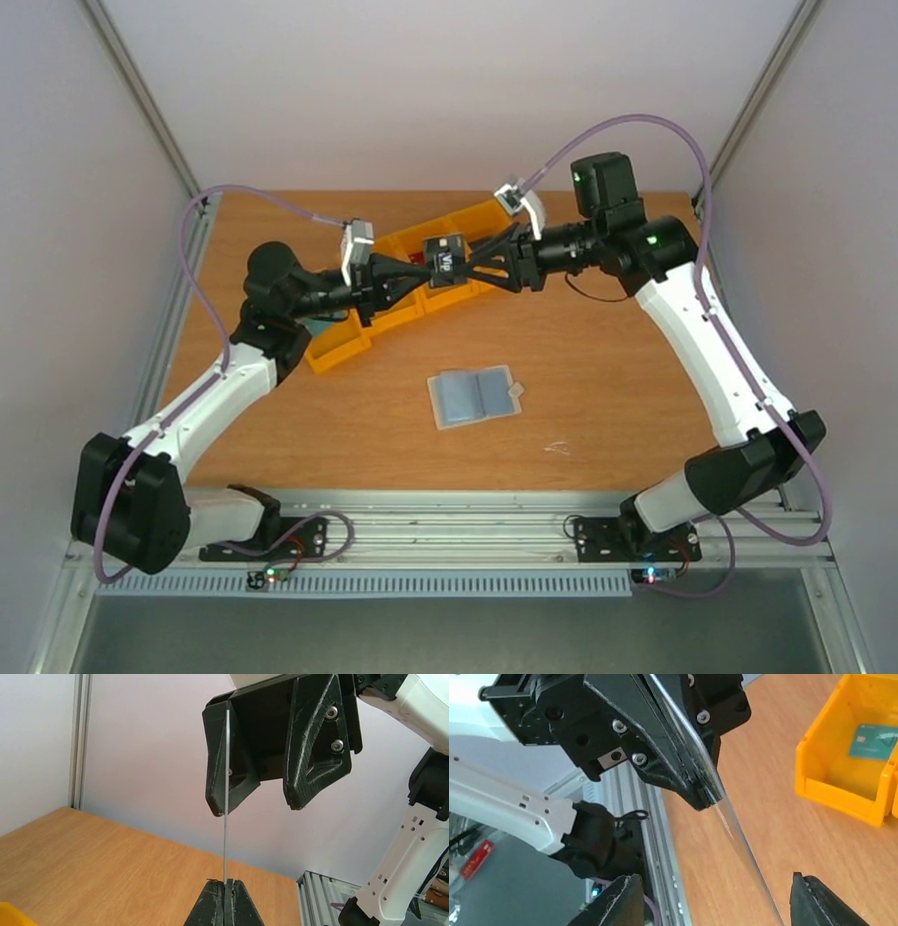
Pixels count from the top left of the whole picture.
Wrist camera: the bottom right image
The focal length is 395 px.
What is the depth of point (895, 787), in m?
0.422
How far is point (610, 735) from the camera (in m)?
0.208
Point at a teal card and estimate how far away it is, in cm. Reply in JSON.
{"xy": [877, 741], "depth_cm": 52.6}
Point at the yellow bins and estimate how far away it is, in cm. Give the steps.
Position in the image: (837, 775)
Edge pixels: (830, 807), (895, 674)
Size in pixels = sqrt((895 - 830)^2 + (807 - 674)^2) = 148 px
True size ≈ 18.2 cm
Distance = focal length * true size / size in pixels = 395 * 18.2 / 148 = 48.6 cm
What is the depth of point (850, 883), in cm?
44.4
